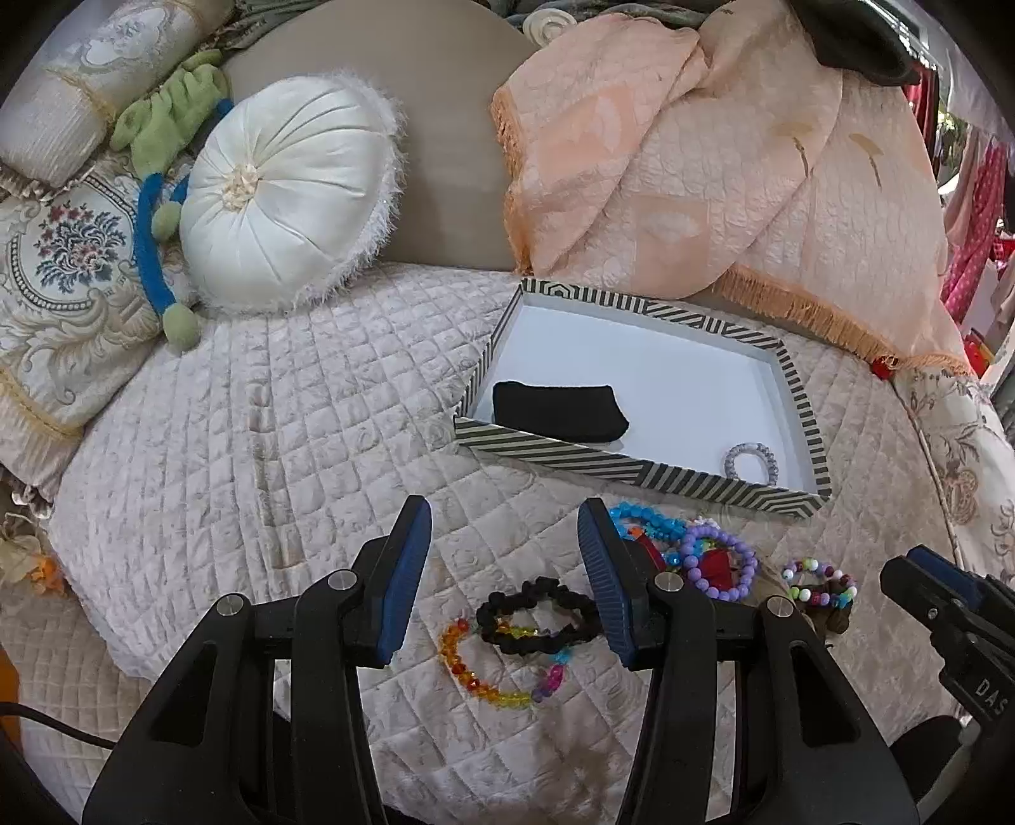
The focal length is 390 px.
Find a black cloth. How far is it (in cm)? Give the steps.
Location: (569, 414)
Endpoints: (493, 409), (623, 415)
Size in pixels = sqrt((623 - 493)**2 + (415 - 409)**2) = 130 px
Physical size ~ 10.6 cm
Depth = focal length * physical size / size in pixels = 390 * 10.6 / 130 = 31.8 cm
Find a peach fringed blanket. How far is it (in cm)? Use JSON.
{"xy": [674, 164], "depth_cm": 38.3}
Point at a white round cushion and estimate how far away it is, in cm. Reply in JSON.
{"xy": [294, 181], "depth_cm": 37.5}
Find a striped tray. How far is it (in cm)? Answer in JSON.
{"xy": [484, 436], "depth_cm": 29.8}
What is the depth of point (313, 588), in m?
0.071
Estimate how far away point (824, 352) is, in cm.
43.9
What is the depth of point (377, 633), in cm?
6.5
